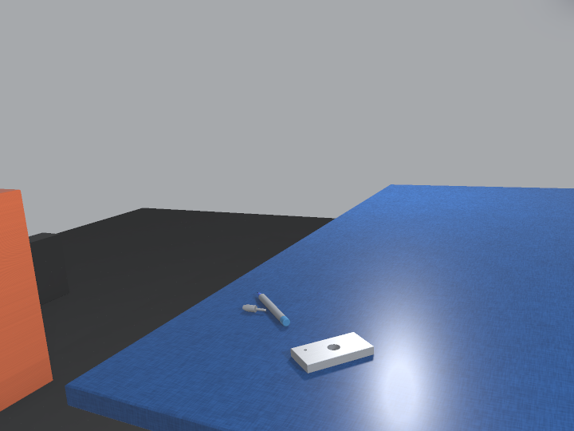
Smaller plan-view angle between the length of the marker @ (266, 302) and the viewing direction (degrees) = 20
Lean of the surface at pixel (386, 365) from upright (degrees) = 90
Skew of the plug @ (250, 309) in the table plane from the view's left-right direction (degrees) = 24
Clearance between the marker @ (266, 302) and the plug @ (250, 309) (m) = 0.005
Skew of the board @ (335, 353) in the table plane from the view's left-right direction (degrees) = 24
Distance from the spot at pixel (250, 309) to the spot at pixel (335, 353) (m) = 0.203
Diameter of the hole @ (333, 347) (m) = 0.017
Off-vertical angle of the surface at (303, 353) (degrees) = 89
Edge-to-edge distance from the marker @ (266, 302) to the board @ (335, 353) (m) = 0.084
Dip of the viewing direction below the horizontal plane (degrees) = 13
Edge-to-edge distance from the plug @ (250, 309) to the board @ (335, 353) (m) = 0.144
